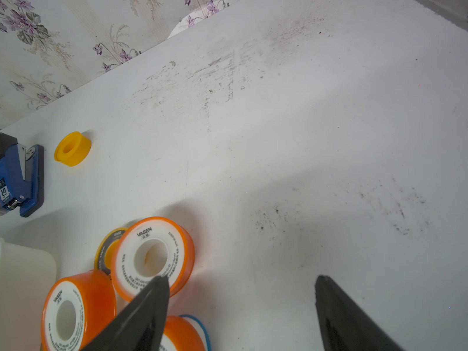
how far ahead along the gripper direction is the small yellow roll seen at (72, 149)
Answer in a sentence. Measured along the approach axis, the fingertips are short of the small yellow roll seen at (72, 149) by 9.6 inches.
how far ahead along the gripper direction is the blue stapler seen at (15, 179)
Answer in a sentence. Measured along the approach axis, the fingertips are short of the blue stapler seen at (15, 179) by 8.2 inches.
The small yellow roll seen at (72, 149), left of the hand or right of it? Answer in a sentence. To center on the small yellow roll seen at (72, 149), the arm must translate left.
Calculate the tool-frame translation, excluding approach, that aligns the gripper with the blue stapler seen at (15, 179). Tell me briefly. It's 13.8 inches to the left and 2.2 inches down.
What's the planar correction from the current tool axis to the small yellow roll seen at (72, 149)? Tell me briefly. You'd move 10.8 inches to the left and 0.9 inches down.
